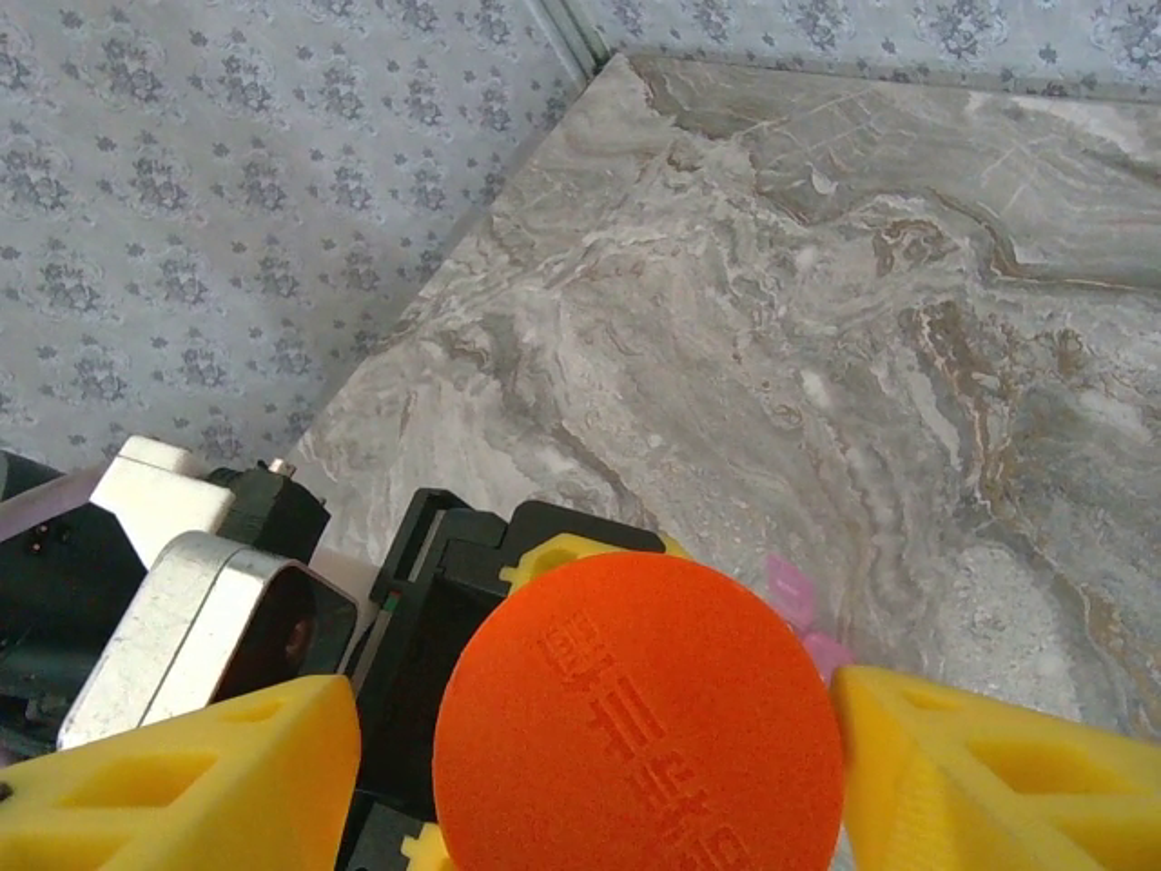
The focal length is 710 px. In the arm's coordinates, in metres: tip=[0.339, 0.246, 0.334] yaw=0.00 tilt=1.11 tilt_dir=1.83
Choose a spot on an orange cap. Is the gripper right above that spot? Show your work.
Orange cap: pixel (639, 721)
Where the gripper would land: (591, 704)
Offset right in the picture ≈ 0.010 m
Offset up in the picture ≈ -0.005 m
Picture right, in the arm's axes = (cos(yaw), sin(yaw)) = (cos(0.00), sin(0.00)) = (1.000, 0.000)
Picture up, in the arm's axes = (-sin(yaw), cos(yaw)) = (0.000, 1.000)
Move = offset right × picture right + offset up × picture up = 0.010 × (1.000, 0.000) + (-0.005) × (0.000, 1.000) = (0.010, -0.005) m
New position = tip + move = (0.339, 0.246) + (0.010, -0.005) = (0.349, 0.241) m
Length of the move = √(0.010² + (-0.005)²) = 0.011 m
Lined up (within 0.02 m)? 0.011 < 0.02, so yes
